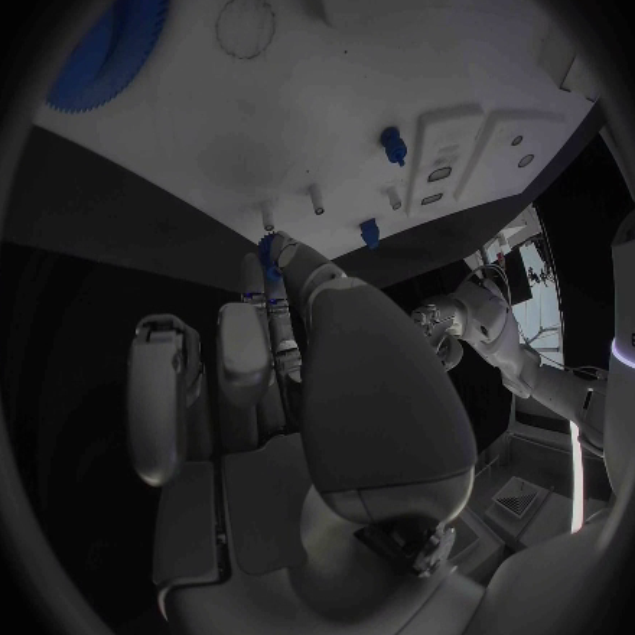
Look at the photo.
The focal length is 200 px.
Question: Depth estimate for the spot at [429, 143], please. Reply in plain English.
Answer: That's 10.2 centimeters.

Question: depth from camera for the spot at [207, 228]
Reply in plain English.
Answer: Looks like 14.1 centimeters.

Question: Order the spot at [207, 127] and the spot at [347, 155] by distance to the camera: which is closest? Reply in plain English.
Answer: the spot at [207, 127]

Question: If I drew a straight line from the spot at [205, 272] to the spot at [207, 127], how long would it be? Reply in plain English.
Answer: Close to 15.5 centimeters.

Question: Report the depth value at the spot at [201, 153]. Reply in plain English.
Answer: Depth: 8.2 centimeters.

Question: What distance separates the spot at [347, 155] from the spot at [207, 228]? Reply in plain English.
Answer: It's about 11.9 centimeters.

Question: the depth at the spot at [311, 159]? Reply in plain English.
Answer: The depth is 11.2 centimeters.

